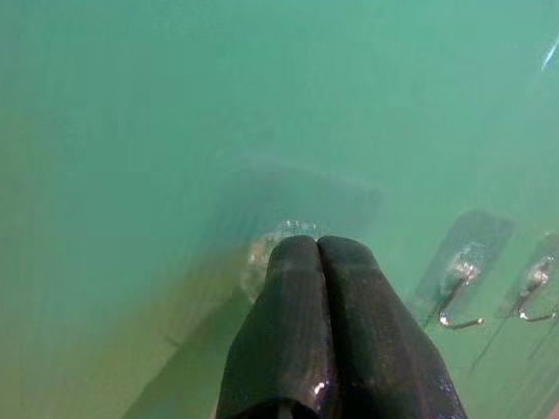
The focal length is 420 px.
Query: How far into the scene is point (484, 185), counting from the camera? Report lengths in inches. Reply in plain English.
Result: That's 5.6 inches.
Query: Let me check the distance from point (85, 313) to point (135, 331). Report lengths in inches. Reply in plain English.
Result: 0.5 inches or so.
Query: please estimate depth for point (135, 331)
Report lengths in inches. Reply in plain English.
Result: Approximately 4.0 inches.
